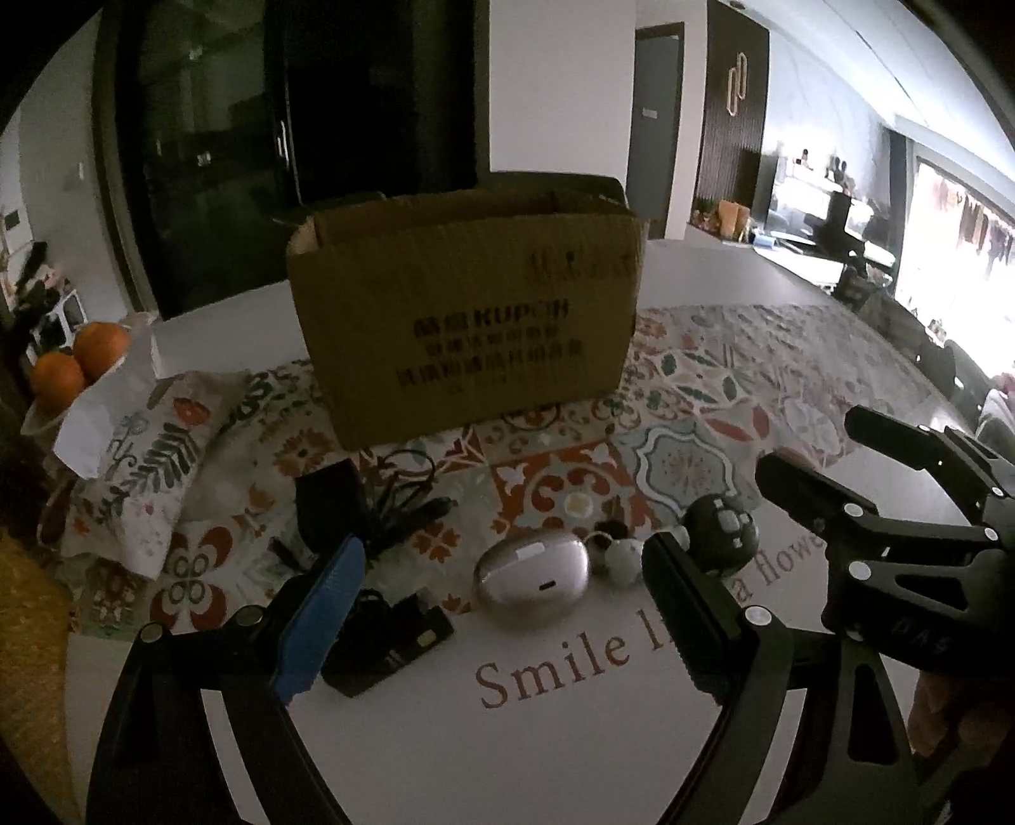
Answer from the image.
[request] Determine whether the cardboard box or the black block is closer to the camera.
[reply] black block
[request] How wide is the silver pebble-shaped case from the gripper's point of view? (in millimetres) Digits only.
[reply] 59
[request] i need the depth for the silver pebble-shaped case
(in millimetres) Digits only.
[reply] 179
